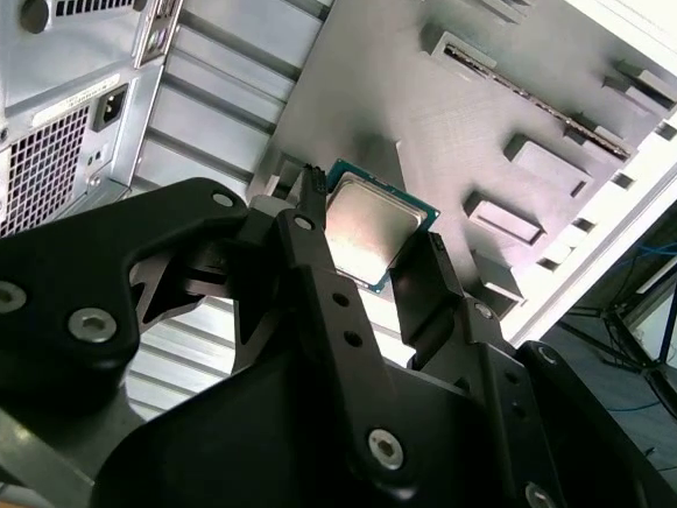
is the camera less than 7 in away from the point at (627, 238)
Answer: nope
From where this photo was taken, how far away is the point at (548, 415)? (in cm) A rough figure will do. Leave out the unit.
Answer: 10
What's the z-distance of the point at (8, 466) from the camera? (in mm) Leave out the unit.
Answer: 62
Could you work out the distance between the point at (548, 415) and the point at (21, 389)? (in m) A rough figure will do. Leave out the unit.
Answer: 0.10
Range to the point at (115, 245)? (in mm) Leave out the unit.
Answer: 80
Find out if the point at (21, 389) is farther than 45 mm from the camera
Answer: yep
